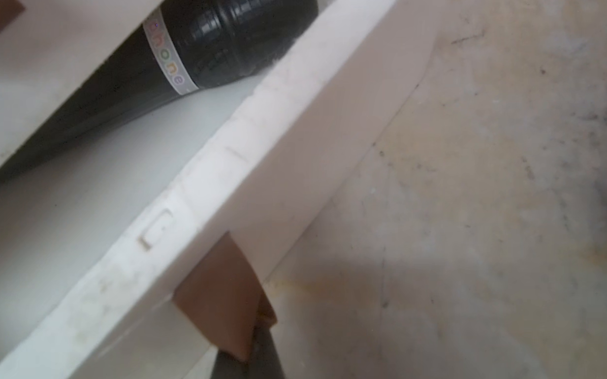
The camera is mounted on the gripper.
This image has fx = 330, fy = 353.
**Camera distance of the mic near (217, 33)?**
12.9 cm.

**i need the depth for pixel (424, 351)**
12.7 cm.

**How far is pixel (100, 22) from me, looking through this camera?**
8.0 cm.

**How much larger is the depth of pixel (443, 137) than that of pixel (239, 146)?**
8.7 cm.

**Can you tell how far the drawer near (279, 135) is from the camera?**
6.8 cm.

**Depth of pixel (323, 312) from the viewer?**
13.3 cm.

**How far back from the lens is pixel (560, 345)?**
12.7 cm.

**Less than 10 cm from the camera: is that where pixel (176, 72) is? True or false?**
False.

